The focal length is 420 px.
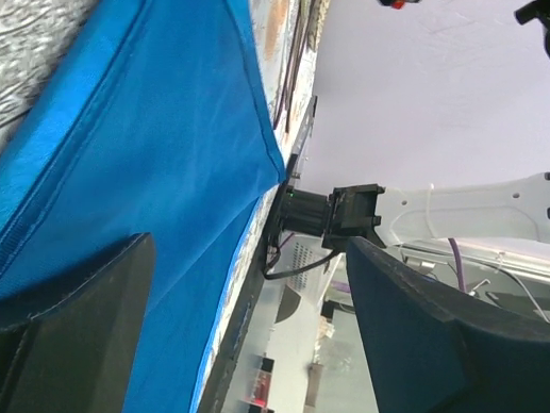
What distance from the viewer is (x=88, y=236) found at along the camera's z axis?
120 mm

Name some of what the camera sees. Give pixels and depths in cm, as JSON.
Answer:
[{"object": "napkin", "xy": [133, 168], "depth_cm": 13.7}]

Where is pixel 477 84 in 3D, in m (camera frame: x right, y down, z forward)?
(0.340, -0.205, 0.711)

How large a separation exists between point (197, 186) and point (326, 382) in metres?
2.694

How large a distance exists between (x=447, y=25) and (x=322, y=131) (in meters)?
0.290

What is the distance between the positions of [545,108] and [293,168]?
1.448 ft

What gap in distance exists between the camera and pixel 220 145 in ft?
0.731

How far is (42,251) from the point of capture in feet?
0.326

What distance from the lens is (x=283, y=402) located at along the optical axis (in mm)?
2300

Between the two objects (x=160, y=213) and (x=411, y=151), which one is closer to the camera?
(x=160, y=213)

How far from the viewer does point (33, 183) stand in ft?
0.296

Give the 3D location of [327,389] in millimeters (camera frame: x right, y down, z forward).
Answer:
(319, 1123, 2617)

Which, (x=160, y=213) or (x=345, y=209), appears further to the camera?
(x=345, y=209)

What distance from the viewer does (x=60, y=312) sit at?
78 mm

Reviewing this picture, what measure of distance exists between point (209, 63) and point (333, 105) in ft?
2.144

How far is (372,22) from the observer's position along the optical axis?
0.682m

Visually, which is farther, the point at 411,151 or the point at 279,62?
the point at 411,151

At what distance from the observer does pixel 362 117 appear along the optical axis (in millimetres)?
805
